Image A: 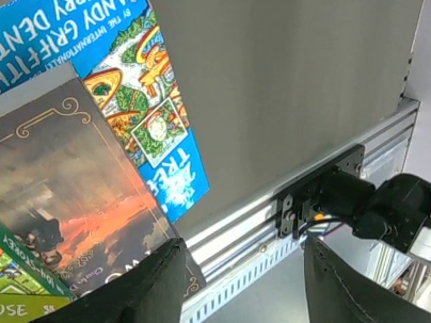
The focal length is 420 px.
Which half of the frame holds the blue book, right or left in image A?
Left.
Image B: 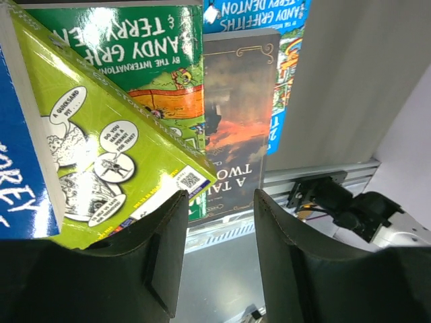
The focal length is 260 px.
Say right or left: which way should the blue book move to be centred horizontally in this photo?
Left.
